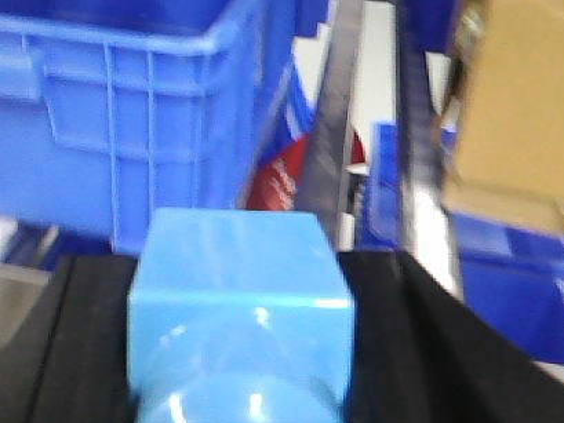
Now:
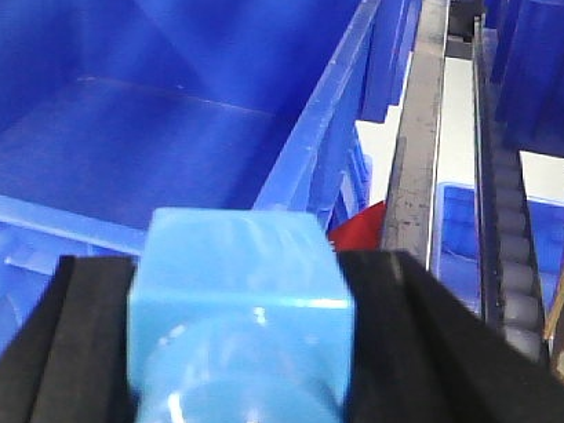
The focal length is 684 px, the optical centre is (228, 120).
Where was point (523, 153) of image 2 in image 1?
[428, 54]
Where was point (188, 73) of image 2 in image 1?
[149, 5]
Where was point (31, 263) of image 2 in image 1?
[61, 71]
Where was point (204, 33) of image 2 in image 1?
out of view
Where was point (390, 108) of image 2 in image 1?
[320, 25]
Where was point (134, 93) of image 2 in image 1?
[103, 23]
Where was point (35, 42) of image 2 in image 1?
out of view
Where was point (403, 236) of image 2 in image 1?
[332, 105]
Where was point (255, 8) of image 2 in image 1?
out of view
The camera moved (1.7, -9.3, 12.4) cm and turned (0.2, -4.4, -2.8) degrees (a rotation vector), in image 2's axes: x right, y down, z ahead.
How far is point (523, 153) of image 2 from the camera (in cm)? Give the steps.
Same point in image 1: (428, 54)
Lens distortion: small
Corrected for the turn = (428, 54) rotated by (-0.2, 4.4, 2.8) degrees = (489, 66)
Parallax in y = 66 - 153 = -87 px
Pixels from centre = 66 - 120 = -54 px
Depth = (focal length * move down - pixels from centre * move ahead) / parallax = (684 * (-9.3) - (-54) * 12.4) / (-87) = (-6361.2 - (-669.6)) / (-87) = -5691.6 / (-87) = 65.4 cm
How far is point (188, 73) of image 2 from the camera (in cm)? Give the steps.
Same point in image 1: (149, 5)
Lens distortion: small
Corrected for the turn = (149, 5) rotated by (-0.2, 4.4, 2.8) degrees = (207, 6)
Parallax in y = 6 - 73 = -67 px
Pixels from centre = 6 - 120 = -114 px
Depth = (focal length * move down - pixels from centre * move ahead) / parallax = (684 * (-9.3) - (-114) * 12.4) / (-67) = (-6361.2 - (-1413.6)) / (-67) = -4947.6 / (-67) = 73.8 cm
